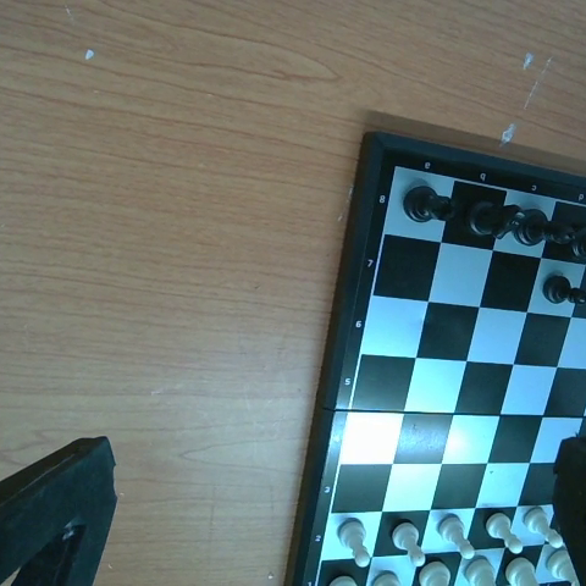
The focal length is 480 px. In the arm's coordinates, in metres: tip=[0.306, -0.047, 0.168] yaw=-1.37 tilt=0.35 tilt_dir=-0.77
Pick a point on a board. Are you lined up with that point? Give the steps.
Board: at (459, 377)
Spot straight below the gripper: (246, 292)
Error right in the image ≈ 0.115 m
Error up in the image ≈ -0.053 m
Image right, in the arm's axes = (cos(yaw), sin(yaw)) = (cos(-1.37), sin(-1.37)) = (0.199, -0.980)
Image up, in the arm's axes = (-sin(yaw), cos(yaw)) = (0.980, 0.199)
Move = error right × image right + error up × image up = 0.115 × (0.199, -0.980) + (-0.053) × (0.980, 0.199) = (-0.029, -0.123) m
Target = tip + move = (0.306, -0.047) + (-0.029, -0.123) = (0.277, -0.170) m
Length of the move = √((-0.029)² + (-0.123)²) = 0.126 m
Lined up (within 0.02 m)? 0.126 ≥ 0.02, so no
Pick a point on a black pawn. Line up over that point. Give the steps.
Black pawn: at (557, 289)
Spot straight below the gripper: (246, 292)
Error right in the image ≈ 0.168 m
Error up in the image ≈ -0.004 m
Image right, in the arm's axes = (cos(yaw), sin(yaw)) = (cos(-1.37), sin(-1.37)) = (0.199, -0.980)
Image up, in the arm's axes = (-sin(yaw), cos(yaw)) = (0.980, 0.199)
Move = error right × image right + error up × image up = 0.168 × (0.199, -0.980) + (-0.004) × (0.980, 0.199) = (0.030, -0.165) m
Target = tip + move = (0.306, -0.047) + (0.030, -0.165) = (0.336, -0.212) m
Length of the move = √(0.030² + (-0.165)²) = 0.168 m
Already lined up (within 0.02 m)? 0.168 ≥ 0.02, so no
